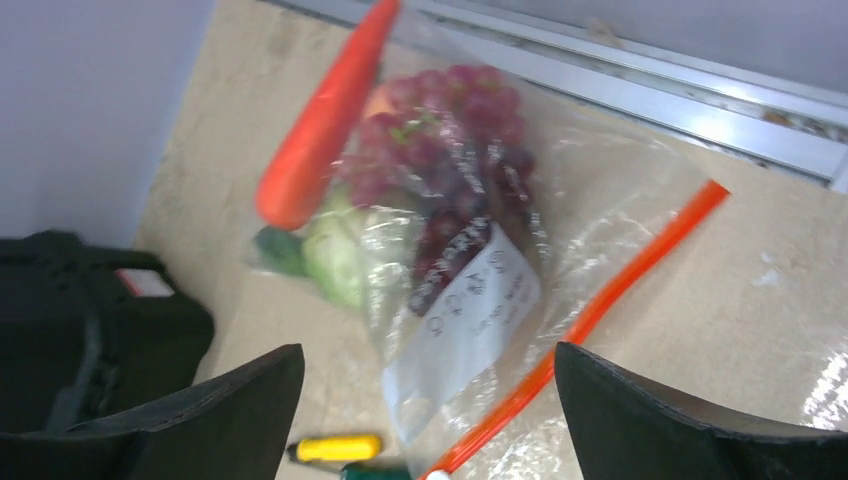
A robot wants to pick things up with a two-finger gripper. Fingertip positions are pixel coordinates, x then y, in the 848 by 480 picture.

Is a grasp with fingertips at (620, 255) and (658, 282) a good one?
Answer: Yes

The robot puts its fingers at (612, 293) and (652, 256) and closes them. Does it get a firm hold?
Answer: No

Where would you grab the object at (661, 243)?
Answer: [[610, 257], [654, 293]]

